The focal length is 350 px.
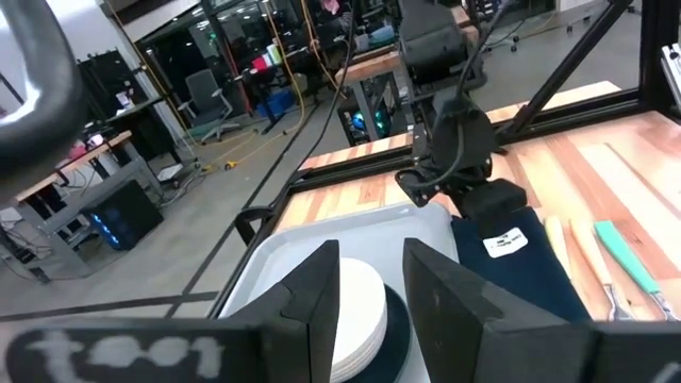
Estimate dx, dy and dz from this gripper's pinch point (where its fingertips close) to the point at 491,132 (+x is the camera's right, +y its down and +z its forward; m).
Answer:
(0.140, -0.082, 0.239)

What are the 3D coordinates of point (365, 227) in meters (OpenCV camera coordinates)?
(0.040, 0.057, 0.606)

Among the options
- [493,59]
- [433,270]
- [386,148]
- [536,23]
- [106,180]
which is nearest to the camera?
[433,270]

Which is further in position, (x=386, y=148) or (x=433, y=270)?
(x=386, y=148)

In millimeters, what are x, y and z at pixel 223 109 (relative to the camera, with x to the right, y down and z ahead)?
(-1807, -1302, 5225)

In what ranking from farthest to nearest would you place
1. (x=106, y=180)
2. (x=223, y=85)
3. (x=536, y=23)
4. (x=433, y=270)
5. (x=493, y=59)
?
(x=223, y=85) → (x=536, y=23) → (x=493, y=59) → (x=106, y=180) → (x=433, y=270)

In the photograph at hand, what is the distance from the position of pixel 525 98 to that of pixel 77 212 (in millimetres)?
3864

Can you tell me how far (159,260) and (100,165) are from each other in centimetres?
147.2

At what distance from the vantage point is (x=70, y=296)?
270.1cm

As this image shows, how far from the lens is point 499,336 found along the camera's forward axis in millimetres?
54

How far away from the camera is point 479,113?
341 millimetres

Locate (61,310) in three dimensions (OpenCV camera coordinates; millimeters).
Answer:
(-2126, 872, 2571)

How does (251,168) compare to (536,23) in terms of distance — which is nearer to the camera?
(251,168)

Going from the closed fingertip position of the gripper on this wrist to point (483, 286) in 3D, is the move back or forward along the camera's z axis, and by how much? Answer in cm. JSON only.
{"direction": "back", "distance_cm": 3.7}

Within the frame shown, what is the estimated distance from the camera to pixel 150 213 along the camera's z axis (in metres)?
3.263

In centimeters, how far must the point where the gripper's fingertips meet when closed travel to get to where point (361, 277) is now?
29.8

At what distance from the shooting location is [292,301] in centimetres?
6.6

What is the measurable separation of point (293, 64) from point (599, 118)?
402.0cm

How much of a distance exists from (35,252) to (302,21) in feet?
12.088

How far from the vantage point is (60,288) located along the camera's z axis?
289.3 centimetres

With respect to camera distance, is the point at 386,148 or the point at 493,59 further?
the point at 493,59

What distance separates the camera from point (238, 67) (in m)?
4.613

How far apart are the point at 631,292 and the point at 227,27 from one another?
5038mm

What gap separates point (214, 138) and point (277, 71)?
163.2 cm

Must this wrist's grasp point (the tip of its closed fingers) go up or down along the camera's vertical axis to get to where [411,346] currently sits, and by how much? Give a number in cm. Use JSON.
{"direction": "down", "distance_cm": 14.7}

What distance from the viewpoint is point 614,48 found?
281.2 cm

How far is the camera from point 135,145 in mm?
4169
